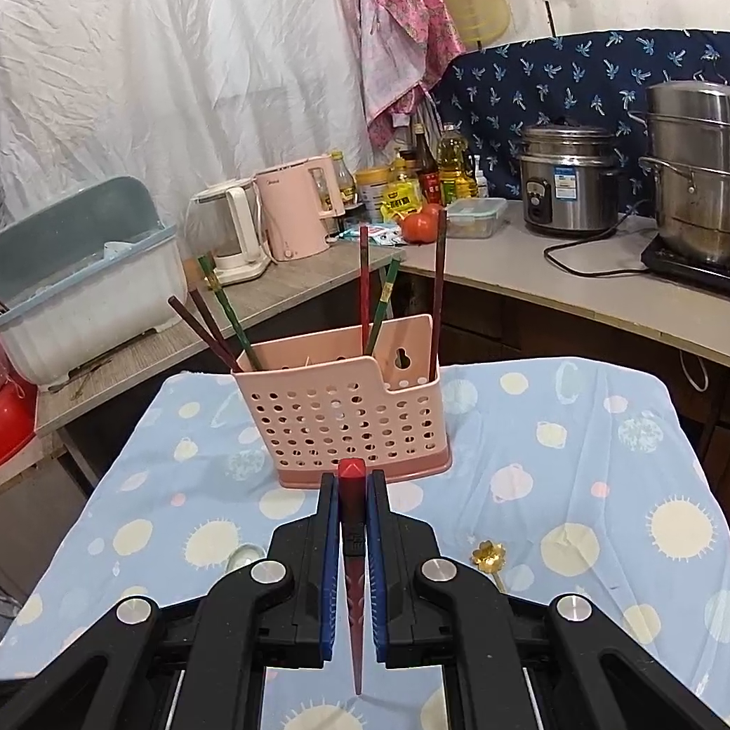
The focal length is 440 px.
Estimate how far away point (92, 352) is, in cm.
70.4
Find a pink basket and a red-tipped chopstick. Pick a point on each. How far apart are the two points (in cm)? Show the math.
Pink basket: pixel (326, 403), depth ≈ 38.9 cm
Red-tipped chopstick: pixel (435, 340), depth ≈ 39.1 cm
Difference in the image plane ≈ 11.4 cm
Depth difference = 39.1 - 38.9 = 0.2 cm
Straight-line distance = √(difference in the image plane² + depth difference²) = √(11.4² + 0.2²) = 11.4 cm
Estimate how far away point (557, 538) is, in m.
0.321
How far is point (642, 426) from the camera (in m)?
0.387
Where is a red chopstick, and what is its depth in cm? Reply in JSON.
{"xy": [365, 328], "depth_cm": 40.9}
